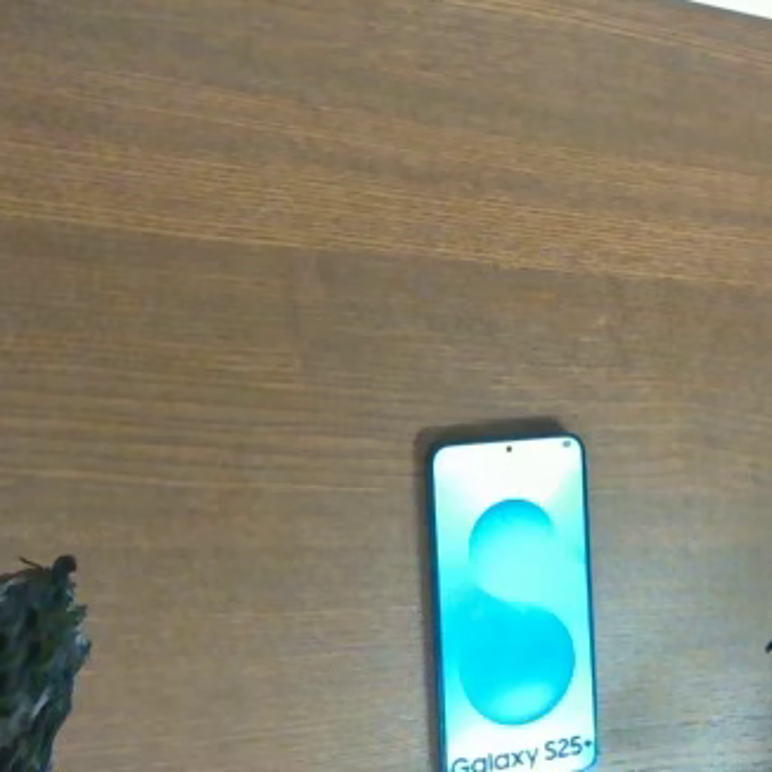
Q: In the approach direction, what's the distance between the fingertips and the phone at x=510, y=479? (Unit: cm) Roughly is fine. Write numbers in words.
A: Twenty-two centimetres.
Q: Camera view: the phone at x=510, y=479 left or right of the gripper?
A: Right.
